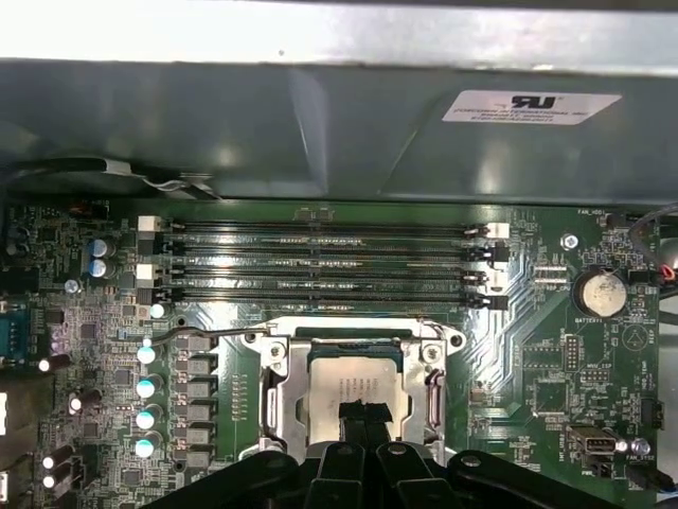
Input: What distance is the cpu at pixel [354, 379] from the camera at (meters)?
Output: 0.187 meters
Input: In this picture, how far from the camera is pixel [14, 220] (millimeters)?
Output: 194 millimeters
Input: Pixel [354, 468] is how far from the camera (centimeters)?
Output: 10.1 centimeters
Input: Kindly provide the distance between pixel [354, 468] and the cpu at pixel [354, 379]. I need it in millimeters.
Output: 86 millimeters
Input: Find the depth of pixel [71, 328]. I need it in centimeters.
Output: 19.4 centimeters
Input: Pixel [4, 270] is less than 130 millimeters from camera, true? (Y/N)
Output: N
